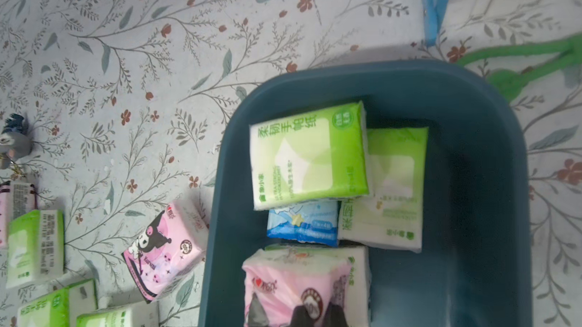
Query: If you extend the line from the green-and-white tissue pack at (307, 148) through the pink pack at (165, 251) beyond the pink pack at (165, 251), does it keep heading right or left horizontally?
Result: left
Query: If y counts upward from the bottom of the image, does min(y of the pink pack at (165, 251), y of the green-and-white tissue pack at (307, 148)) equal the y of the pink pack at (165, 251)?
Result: yes
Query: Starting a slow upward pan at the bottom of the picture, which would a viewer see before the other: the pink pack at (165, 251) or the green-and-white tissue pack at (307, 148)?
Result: the pink pack
